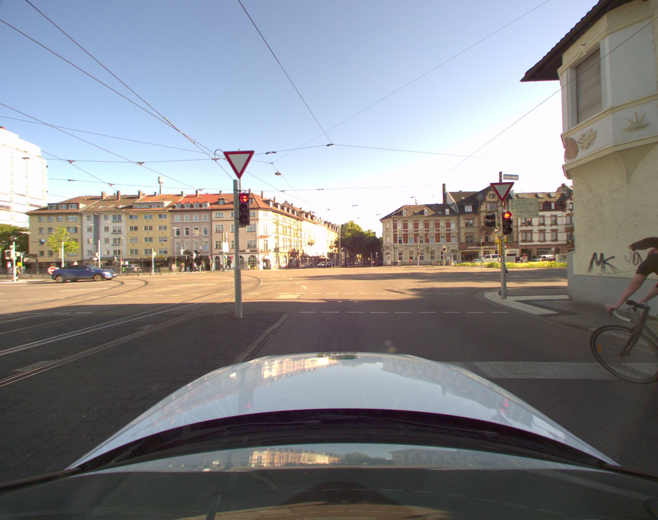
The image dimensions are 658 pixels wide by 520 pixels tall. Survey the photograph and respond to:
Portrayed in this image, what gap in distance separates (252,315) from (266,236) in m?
54.1

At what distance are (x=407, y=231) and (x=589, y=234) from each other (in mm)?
51471

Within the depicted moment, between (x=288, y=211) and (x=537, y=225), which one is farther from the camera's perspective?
(x=288, y=211)

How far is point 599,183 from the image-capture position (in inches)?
265

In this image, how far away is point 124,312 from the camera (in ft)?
23.6

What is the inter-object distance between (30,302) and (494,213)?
1851cm

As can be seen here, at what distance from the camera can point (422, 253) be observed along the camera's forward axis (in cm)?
5771

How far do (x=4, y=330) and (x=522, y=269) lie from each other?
32989 millimetres

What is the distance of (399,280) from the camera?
16.6 meters

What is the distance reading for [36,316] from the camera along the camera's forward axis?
703cm

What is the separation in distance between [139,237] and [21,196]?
184ft

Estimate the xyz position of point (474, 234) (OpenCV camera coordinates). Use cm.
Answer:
(3272, -539, 5723)

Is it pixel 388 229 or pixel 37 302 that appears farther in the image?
pixel 388 229

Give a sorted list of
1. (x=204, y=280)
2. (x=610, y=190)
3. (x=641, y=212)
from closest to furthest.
(x=641, y=212) → (x=610, y=190) → (x=204, y=280)

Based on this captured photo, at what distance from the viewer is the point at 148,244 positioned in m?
58.4

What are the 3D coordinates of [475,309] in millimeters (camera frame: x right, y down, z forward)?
(4183, 1481, 7262)

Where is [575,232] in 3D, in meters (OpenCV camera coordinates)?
(7.37, -0.78, 7.50)

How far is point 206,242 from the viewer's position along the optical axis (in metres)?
58.8

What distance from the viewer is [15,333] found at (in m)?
5.09

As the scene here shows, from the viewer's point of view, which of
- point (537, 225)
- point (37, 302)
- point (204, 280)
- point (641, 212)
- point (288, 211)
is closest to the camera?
point (641, 212)

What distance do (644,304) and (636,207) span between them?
5.19 metres

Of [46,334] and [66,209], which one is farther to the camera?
[66,209]

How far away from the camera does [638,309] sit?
9.61ft
